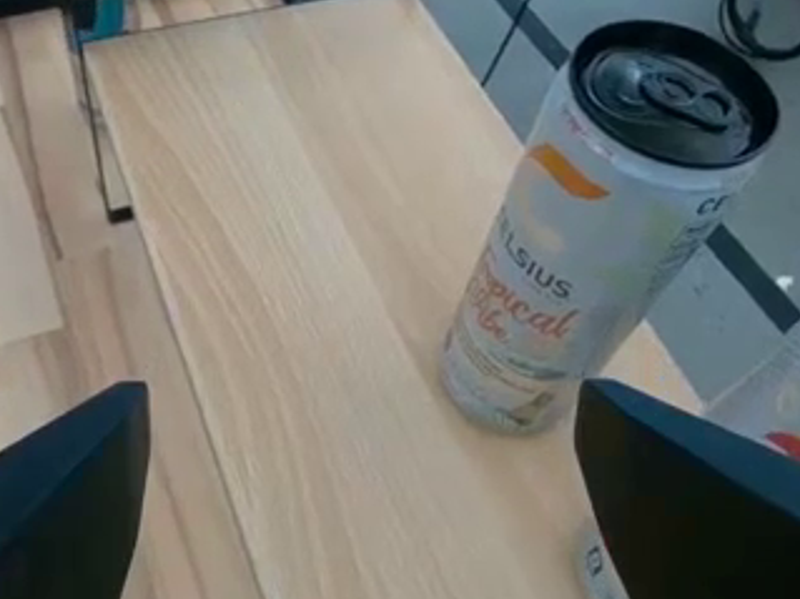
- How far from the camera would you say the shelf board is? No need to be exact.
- ~37 cm
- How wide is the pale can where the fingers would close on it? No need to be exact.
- ~5 cm
